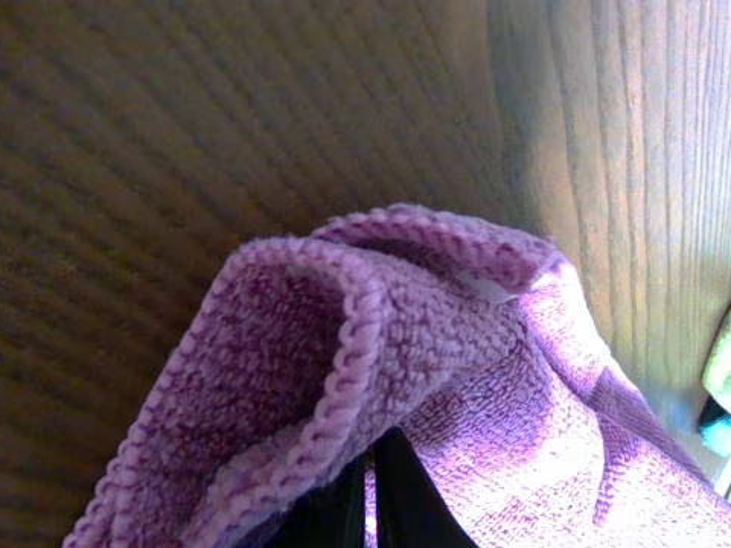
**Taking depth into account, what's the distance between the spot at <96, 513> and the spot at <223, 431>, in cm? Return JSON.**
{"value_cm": 1.9}

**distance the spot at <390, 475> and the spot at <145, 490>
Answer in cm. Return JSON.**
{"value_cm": 3.4}

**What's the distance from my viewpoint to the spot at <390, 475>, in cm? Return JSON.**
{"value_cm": 7.2}

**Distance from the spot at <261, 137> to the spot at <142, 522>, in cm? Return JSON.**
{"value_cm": 5.3}

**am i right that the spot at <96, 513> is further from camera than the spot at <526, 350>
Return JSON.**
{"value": false}

